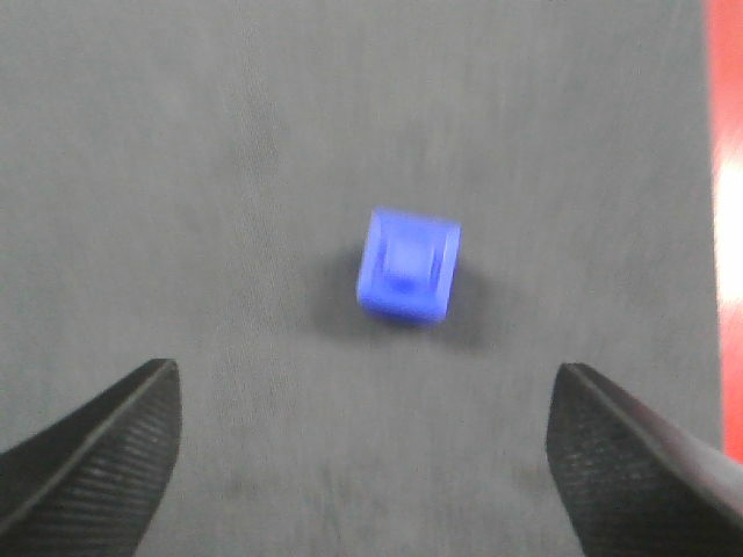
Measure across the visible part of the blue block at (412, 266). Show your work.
True size: about 4.7 cm
Endpoints: (362, 257), (453, 275)
Size in pixels = sqrt((453 - 362)^2 + (275 - 257)^2) = 93 px
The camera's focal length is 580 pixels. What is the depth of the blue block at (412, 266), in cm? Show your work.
Distance = focal length * true size / size in pixels = 580 * 4.7 / 93 = 29.3 cm
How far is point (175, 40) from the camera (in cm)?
40.4
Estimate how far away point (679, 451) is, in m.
0.085
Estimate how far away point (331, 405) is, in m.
0.348
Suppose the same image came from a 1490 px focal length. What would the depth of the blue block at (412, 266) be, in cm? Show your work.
Distance = focal length * true size / size in pixels = 1490 * 4.7 / 93 = 75.3 cm
